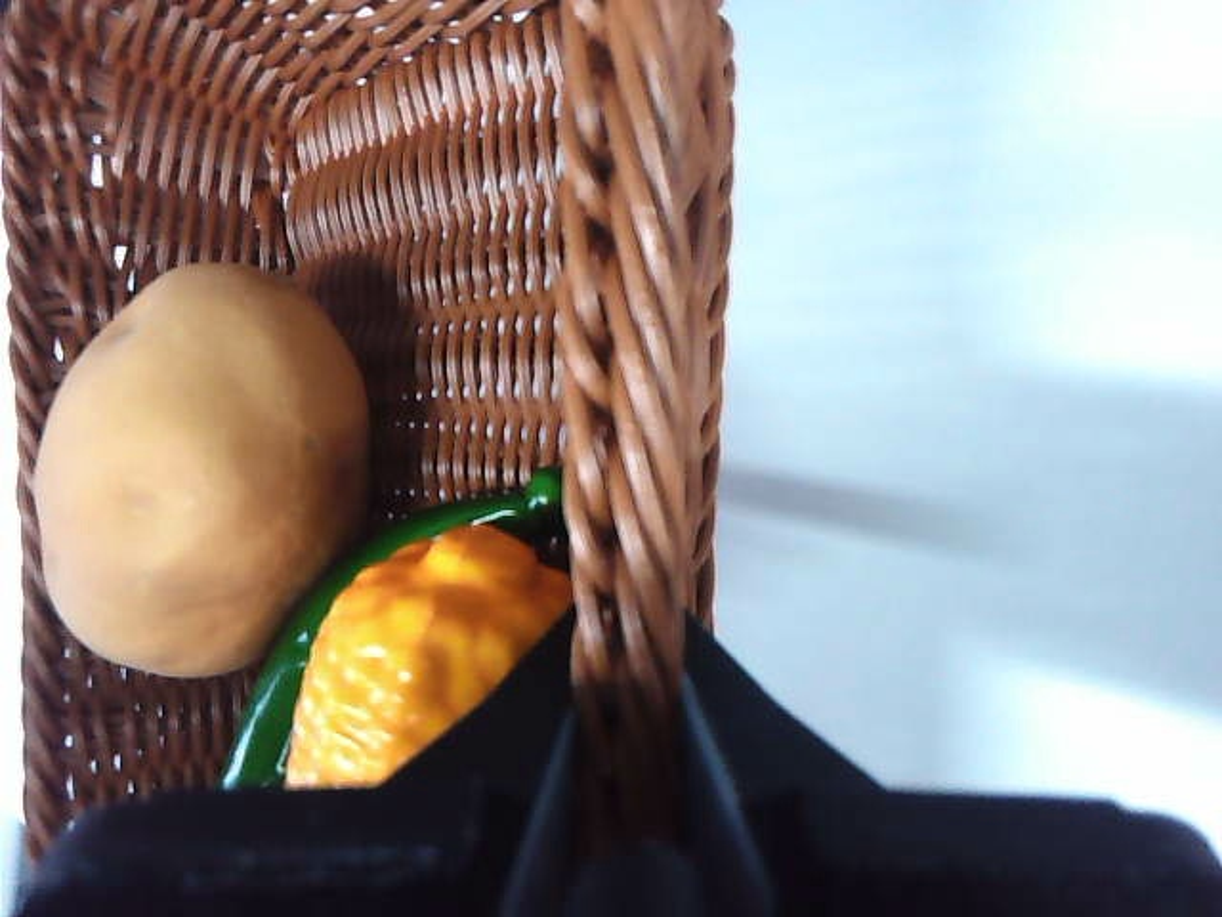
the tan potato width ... 0.064 m
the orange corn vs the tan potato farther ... the tan potato
